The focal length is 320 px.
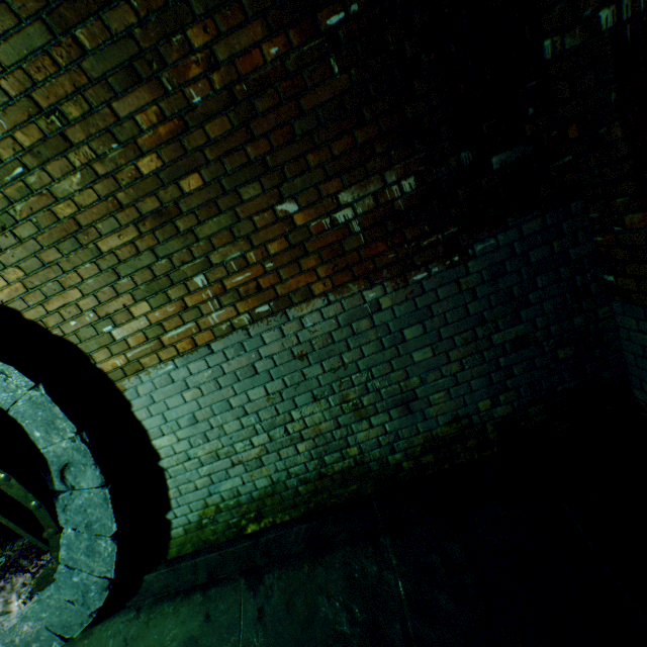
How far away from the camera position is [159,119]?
181 cm

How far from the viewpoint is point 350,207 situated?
2076mm

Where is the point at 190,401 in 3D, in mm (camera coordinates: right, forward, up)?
(-1033, 2514, -609)

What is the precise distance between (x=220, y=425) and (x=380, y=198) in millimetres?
2044

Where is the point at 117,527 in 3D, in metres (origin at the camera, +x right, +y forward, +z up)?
(-1.59, 2.49, -1.57)

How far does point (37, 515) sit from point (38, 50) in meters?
2.98

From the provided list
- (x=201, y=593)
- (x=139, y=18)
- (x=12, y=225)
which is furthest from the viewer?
(x=201, y=593)

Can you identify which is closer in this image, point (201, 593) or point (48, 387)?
point (48, 387)

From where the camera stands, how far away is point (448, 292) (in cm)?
221

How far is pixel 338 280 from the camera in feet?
7.28

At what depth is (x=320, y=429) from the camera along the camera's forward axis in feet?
8.28

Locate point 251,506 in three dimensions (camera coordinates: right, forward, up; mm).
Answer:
(-611, 2736, -1552)

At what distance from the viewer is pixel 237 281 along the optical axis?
2240mm

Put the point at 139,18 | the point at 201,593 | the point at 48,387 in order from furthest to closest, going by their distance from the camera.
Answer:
1. the point at 201,593
2. the point at 48,387
3. the point at 139,18

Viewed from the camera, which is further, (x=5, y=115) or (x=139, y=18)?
(x=5, y=115)

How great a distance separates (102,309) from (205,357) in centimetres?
79

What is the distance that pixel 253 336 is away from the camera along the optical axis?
7.72ft

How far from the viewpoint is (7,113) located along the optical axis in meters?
1.69

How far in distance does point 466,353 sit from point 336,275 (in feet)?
3.57

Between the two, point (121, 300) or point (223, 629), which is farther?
point (223, 629)

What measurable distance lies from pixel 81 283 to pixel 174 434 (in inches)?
51.6

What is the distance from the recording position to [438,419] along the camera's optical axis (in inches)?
96.6

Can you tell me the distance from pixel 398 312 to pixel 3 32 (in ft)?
8.14
